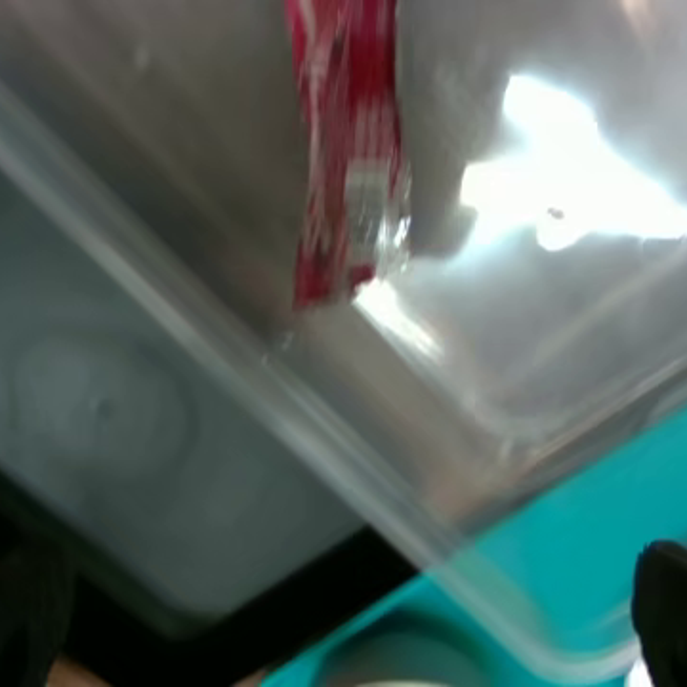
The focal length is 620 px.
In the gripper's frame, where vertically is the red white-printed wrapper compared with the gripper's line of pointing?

Up by 7.6 cm.

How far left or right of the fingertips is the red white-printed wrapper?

Left by 0.3 cm.

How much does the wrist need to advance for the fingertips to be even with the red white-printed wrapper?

13.4 cm.

